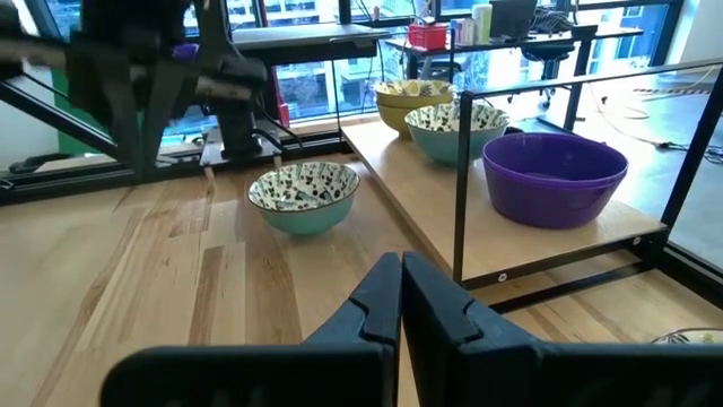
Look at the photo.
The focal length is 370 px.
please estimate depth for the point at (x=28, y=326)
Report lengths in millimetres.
316 millimetres
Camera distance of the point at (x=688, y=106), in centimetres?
301.9 centimetres
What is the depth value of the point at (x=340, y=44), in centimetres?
99.4 centimetres
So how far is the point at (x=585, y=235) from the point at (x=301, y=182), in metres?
0.297 metres
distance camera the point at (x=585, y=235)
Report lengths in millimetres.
302 millimetres
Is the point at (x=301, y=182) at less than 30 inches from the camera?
Yes
